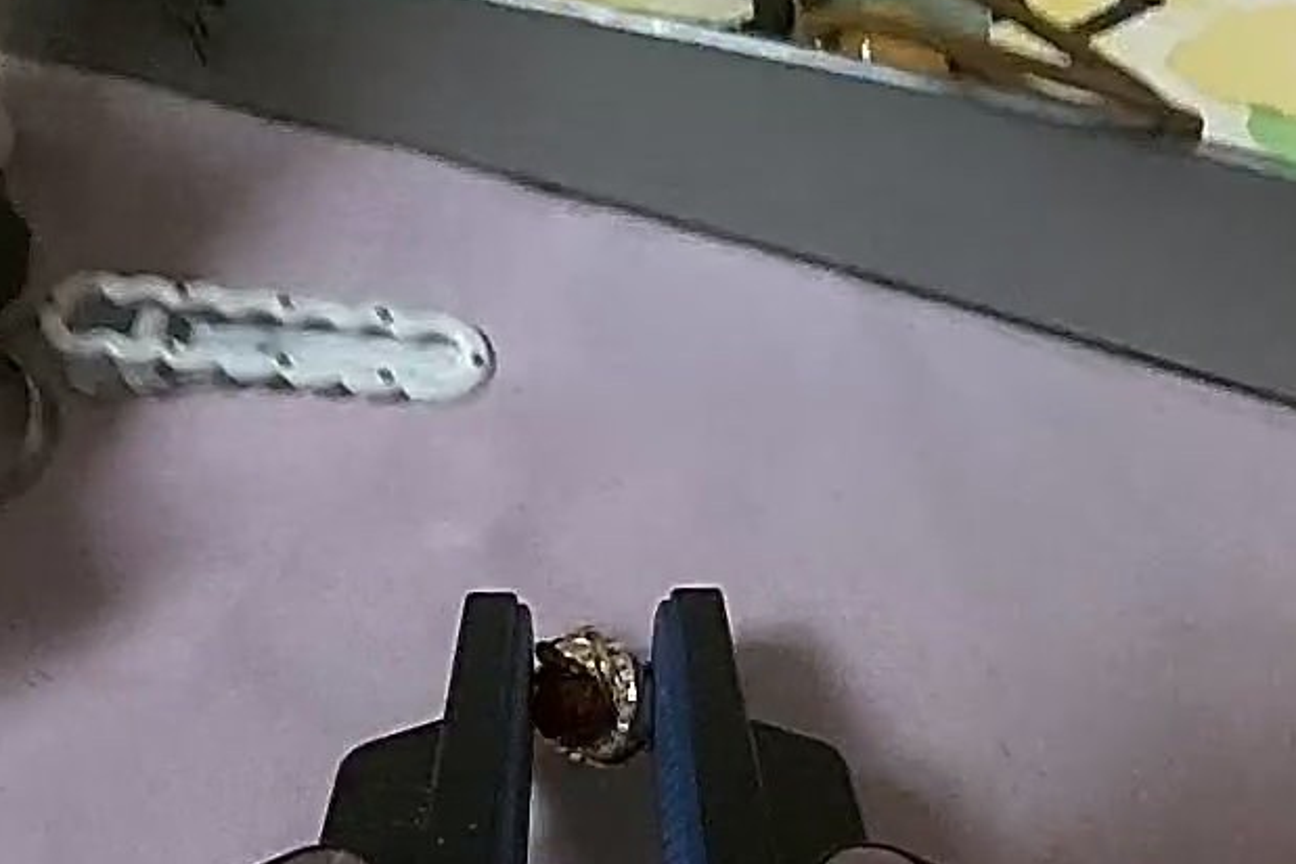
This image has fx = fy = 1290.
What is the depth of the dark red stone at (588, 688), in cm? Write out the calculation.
Physical span ≈ 1.4 cm
Opposite edges: (588, 626), (588, 762)
Apparent span = 762 - 626 = 136 px
Depth = focal length * physical span / apparent span = 1290 * 1.4 / 136 = 13.3 cm
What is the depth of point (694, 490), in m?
0.150
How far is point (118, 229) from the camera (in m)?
0.183
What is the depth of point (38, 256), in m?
0.181
